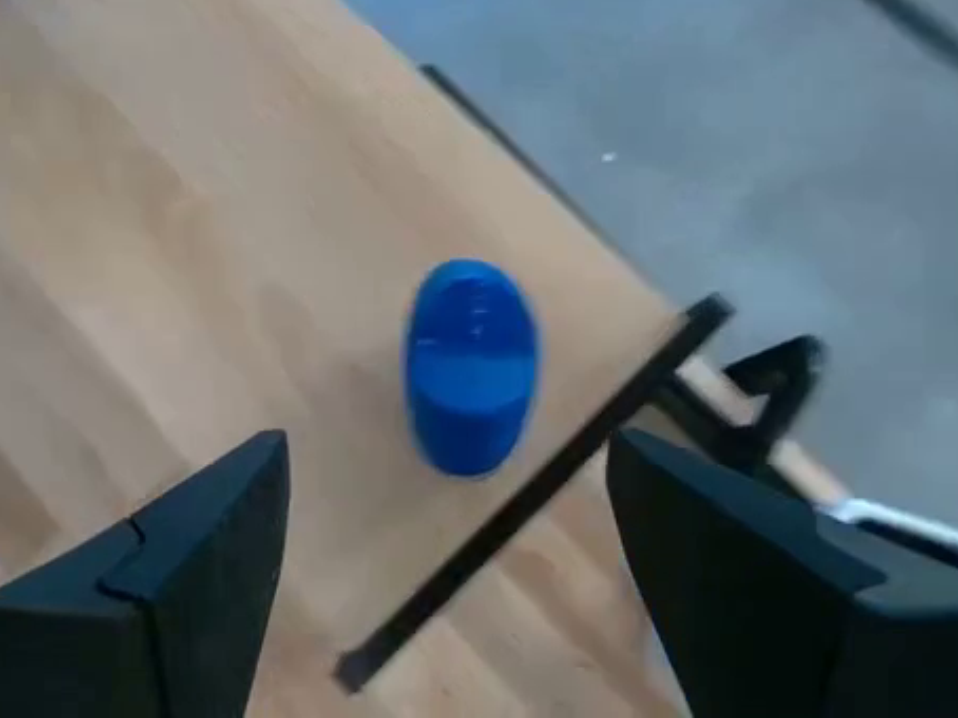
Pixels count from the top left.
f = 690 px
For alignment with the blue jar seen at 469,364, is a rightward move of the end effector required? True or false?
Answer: True.
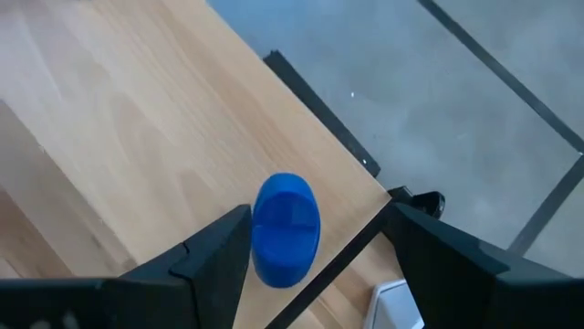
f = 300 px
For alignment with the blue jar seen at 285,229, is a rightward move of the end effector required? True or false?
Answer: False.
